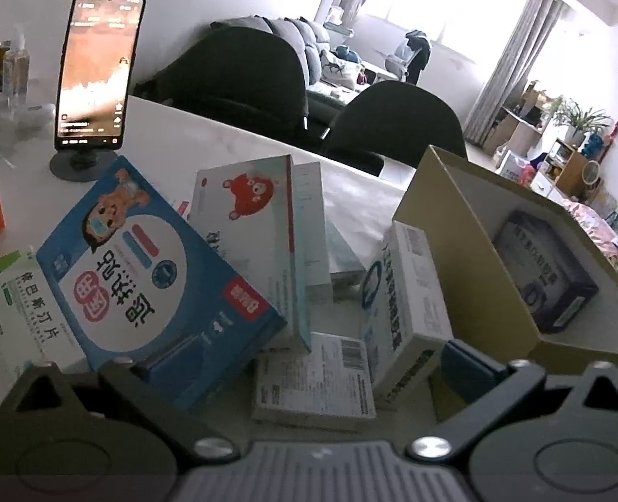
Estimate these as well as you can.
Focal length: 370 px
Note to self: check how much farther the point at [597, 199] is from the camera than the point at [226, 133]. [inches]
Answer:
78.2 inches
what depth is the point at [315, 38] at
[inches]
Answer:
106.1 inches
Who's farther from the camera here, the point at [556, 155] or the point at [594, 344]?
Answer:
the point at [556, 155]
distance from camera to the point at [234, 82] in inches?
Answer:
41.2 inches
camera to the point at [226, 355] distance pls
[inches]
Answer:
7.0 inches
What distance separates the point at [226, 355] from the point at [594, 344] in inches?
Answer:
16.0 inches
